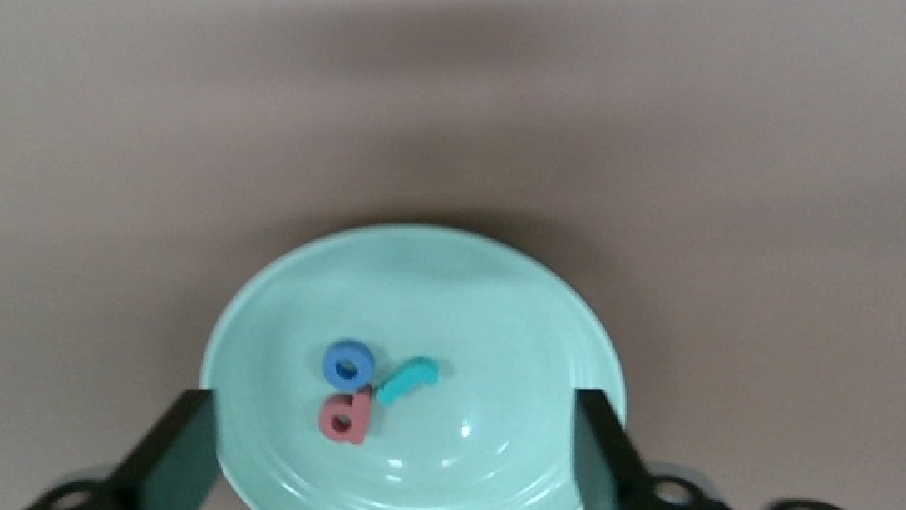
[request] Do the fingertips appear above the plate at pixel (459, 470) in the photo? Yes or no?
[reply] yes
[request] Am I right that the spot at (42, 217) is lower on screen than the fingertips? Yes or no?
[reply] no
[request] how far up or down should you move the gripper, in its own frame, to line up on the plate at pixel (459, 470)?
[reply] down 0.113 meters
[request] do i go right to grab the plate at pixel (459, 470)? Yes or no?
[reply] yes
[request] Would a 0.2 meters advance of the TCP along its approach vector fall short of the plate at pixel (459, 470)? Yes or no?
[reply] no
